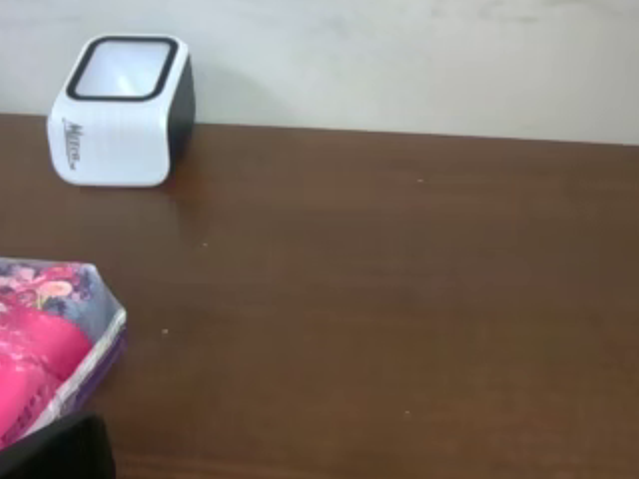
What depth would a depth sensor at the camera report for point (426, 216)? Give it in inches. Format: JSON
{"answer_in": 19.1}
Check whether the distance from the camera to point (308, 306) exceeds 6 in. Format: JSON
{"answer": true}
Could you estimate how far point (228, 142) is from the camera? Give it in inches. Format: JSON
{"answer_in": 24.1}
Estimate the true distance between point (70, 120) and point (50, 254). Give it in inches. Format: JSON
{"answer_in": 4.5}
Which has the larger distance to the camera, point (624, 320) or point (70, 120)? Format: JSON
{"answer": "point (70, 120)"}
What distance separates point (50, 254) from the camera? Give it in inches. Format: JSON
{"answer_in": 18.2}
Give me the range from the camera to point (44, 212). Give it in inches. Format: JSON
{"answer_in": 20.2}
